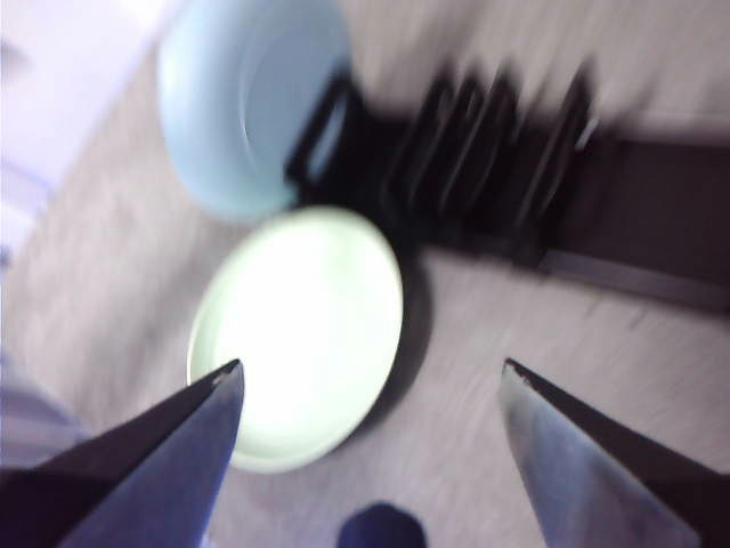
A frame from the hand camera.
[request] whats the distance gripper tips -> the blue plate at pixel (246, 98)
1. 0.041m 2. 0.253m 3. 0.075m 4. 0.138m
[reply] 2
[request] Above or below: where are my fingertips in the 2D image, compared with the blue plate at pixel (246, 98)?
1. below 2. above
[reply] 1
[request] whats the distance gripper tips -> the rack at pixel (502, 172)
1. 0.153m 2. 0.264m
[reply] 2
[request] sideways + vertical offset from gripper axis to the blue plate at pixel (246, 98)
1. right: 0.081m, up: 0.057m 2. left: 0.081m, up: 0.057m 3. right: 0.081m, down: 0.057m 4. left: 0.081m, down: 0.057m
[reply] 2
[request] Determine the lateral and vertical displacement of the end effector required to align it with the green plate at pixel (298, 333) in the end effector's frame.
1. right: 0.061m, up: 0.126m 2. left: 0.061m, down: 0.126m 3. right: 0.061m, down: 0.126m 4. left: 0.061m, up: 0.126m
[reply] 2
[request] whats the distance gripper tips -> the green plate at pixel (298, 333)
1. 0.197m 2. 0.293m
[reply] 2
